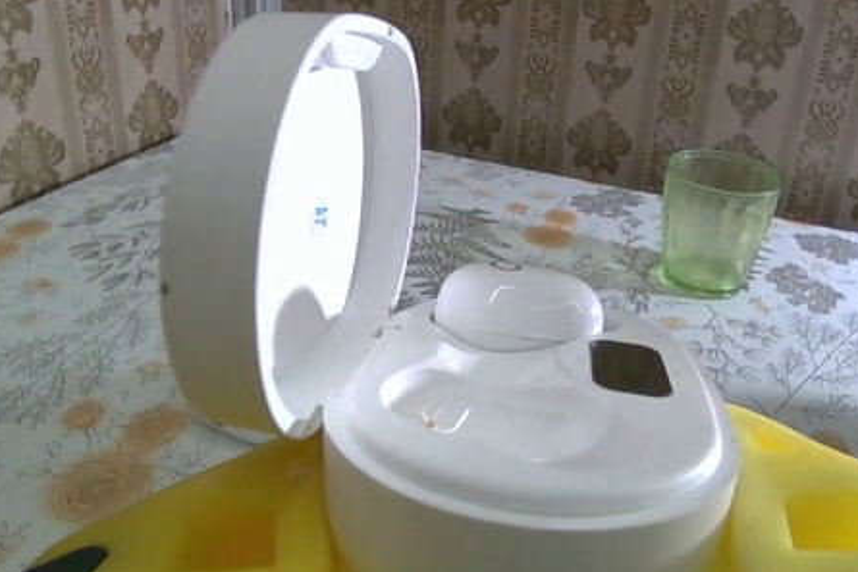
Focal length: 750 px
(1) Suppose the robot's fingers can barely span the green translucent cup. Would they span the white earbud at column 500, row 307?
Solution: yes
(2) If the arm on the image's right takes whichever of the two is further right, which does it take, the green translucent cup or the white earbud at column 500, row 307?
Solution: the green translucent cup
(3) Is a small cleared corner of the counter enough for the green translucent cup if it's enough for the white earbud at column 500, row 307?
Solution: no
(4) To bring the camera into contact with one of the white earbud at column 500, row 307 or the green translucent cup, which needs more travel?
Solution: the green translucent cup
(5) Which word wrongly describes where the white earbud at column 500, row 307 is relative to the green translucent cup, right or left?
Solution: right
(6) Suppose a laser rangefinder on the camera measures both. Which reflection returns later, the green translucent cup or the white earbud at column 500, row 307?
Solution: the green translucent cup
